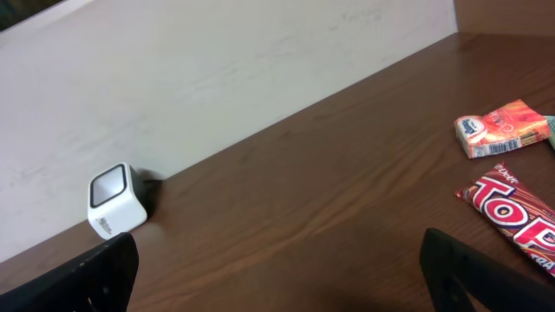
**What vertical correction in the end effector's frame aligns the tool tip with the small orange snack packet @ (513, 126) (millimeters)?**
25 mm down.

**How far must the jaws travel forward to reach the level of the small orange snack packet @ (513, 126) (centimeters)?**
21.3 cm.

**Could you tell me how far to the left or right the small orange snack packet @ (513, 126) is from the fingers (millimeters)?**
254 mm to the right.

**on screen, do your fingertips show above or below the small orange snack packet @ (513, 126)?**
Below.

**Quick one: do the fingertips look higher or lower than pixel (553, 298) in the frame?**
Higher.

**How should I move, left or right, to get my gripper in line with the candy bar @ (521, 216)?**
Right.

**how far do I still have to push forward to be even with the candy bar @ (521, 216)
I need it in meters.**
0.115 m.

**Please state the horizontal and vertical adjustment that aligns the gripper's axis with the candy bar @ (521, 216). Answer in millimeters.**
199 mm to the right; 68 mm down.

